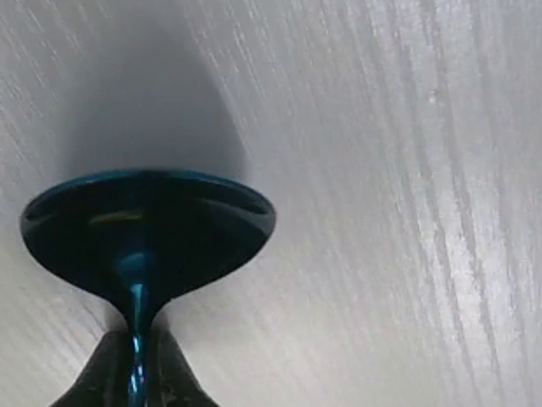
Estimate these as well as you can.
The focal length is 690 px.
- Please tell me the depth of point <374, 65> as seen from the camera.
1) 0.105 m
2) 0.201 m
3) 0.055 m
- 1
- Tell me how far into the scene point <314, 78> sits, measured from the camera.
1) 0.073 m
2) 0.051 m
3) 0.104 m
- 3
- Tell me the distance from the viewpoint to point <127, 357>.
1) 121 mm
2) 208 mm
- 1
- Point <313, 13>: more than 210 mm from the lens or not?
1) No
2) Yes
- 1
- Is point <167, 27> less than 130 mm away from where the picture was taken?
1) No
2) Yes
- 2
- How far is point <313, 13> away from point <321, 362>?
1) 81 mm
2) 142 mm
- 1
